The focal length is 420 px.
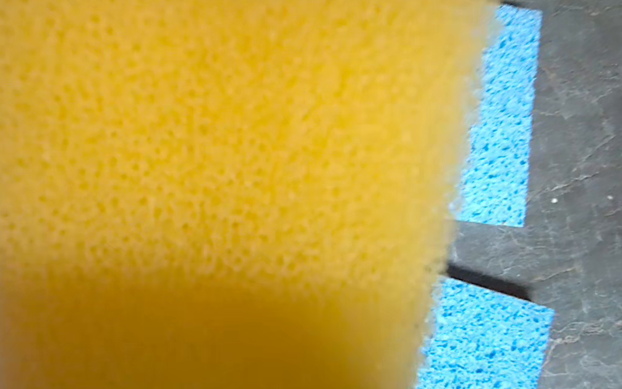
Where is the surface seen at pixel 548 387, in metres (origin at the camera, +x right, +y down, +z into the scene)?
(0.137, 0.108, 0.314)

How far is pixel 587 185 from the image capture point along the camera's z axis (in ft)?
1.040

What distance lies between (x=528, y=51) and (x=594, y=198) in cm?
10.0

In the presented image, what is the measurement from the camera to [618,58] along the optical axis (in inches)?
12.60

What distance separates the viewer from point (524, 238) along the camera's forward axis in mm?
304

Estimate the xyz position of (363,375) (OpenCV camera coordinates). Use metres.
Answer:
(0.007, 0.025, 0.070)

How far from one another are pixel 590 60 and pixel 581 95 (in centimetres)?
2.2

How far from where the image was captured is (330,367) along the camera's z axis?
2.68 inches

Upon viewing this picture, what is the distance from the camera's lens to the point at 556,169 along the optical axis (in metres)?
0.309

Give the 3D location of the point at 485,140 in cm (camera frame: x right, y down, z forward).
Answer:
(9.5, -3.0, 27.4)

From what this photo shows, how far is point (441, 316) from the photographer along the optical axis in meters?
0.268

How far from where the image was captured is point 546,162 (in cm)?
30.7

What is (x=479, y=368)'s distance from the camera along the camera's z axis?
0.278 m

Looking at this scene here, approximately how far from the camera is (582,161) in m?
0.315
